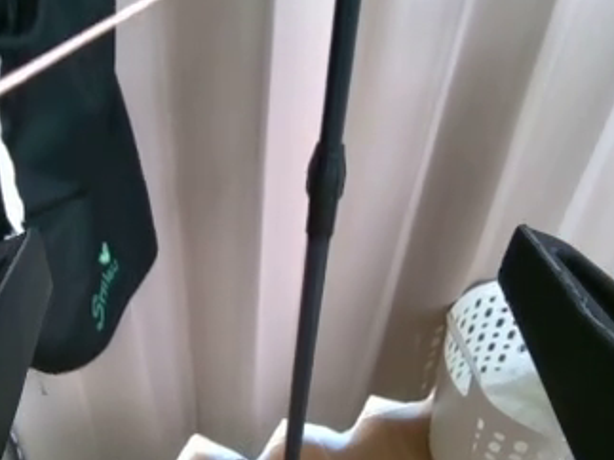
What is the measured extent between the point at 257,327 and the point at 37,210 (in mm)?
507

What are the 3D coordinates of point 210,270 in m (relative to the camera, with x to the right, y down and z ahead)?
(-0.148, 0.061, 0.926)

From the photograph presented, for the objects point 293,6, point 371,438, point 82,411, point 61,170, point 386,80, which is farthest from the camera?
point 371,438

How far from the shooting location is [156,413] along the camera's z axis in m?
1.048

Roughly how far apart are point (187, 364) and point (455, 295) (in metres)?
0.514

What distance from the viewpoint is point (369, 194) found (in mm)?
946

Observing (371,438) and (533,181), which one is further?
(371,438)

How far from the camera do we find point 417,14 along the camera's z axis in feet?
2.576

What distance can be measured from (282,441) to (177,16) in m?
0.908

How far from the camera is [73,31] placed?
1.524 feet

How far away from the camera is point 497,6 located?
84.4 centimetres

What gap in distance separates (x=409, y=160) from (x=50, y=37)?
0.572 meters

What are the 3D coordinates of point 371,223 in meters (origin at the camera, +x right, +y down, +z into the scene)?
(0.095, -0.009, 0.976)

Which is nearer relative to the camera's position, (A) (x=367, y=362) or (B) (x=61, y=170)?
(B) (x=61, y=170)

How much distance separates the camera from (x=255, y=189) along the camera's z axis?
805 millimetres

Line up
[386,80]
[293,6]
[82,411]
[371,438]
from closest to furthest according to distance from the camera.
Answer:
1. [293,6]
2. [386,80]
3. [82,411]
4. [371,438]

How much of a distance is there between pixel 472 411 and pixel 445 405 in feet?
0.311

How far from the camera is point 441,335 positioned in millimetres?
1256

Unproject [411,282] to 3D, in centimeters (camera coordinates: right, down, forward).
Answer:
(18.0, 9.4, 112.9)

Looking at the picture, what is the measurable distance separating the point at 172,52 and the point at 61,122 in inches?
10.10

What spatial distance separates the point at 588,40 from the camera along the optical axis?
935mm

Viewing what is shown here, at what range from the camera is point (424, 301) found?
117.8cm
